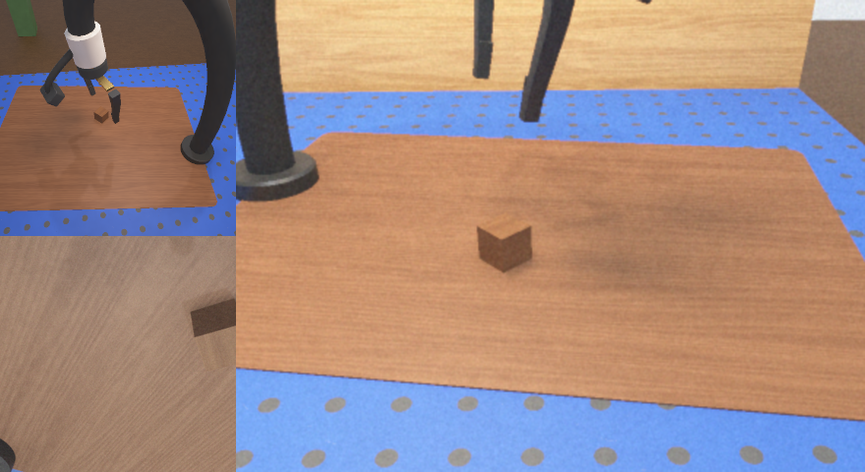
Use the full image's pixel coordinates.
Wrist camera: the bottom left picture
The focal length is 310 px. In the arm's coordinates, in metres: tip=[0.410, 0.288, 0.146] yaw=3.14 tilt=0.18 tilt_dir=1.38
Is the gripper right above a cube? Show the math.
Cube: pixel (221, 335)
Going straight down, the gripper lands at: (135, 291)
Gap right in the image ≈ 0.057 m
Gap up in the image ≈ -0.015 m
Image right, in the arm's axes = (cos(yaw), sin(yaw)) = (cos(3.14), sin(3.14)) = (-1.000, 0.002)
Image up, in the arm's axes = (-sin(yaw), cos(yaw)) = (-0.002, -1.000)
Move = gap right × image right + gap up × image up = 0.057 × (-1.000, 0.002) + (-0.015) × (-0.002, -1.000) = (-0.057, 0.015) m
Target = tip + move = (0.410, 0.288) + (-0.057, 0.015) = (0.353, 0.303) m
Length of the move = √((-0.057)² + 0.015²) = 0.059 m
Lined up (within 0.02 m)? 0.059 ≥ 0.02, so no
